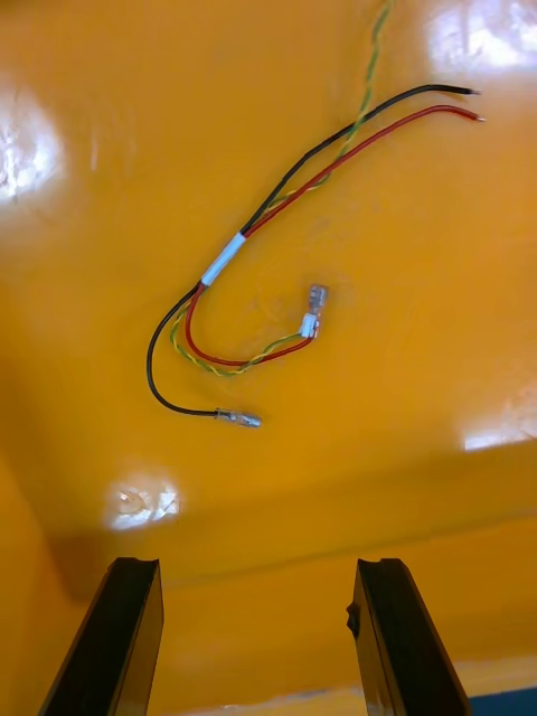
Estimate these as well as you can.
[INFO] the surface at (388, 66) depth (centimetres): 15.9
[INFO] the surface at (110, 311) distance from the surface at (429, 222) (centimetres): 13.5
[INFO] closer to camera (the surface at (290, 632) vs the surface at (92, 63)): surface at (92, 63)
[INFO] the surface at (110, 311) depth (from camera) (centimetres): 18.4
